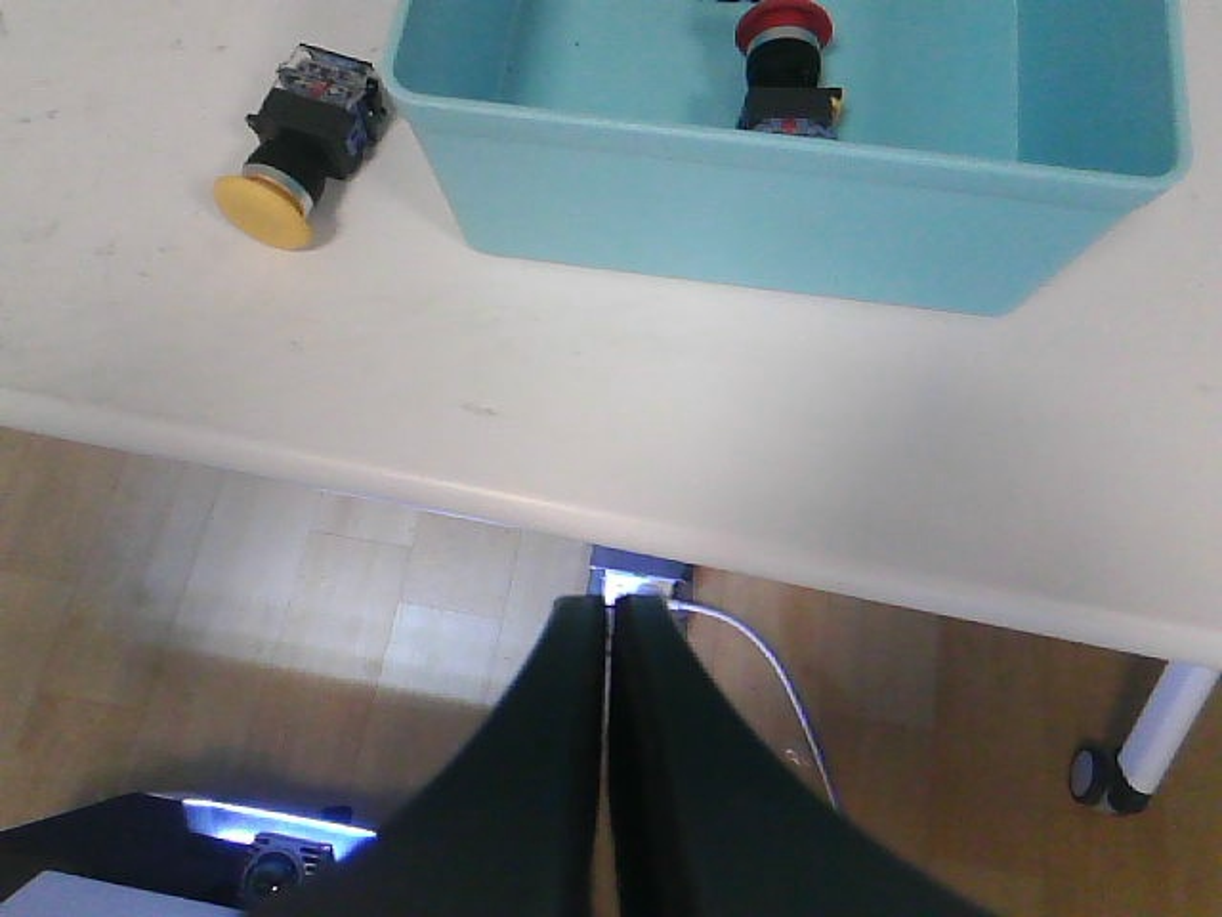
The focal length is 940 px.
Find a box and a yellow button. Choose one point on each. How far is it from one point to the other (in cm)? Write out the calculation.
Box: at (1007, 125), depth ≈ 38.9 cm
Yellow button: at (256, 205), depth ≈ 35.6 cm
Gap across the image ≈ 29.9 cm
Depth gap = 38.9 − 35.6 = 3.3 cm
Total distance = √(gap across the image² + depth gap²) = √(29.9² + 3.3²) = 30.1 cm
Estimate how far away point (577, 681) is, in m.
0.090
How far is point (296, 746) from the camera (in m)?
1.013
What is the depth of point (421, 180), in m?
0.393
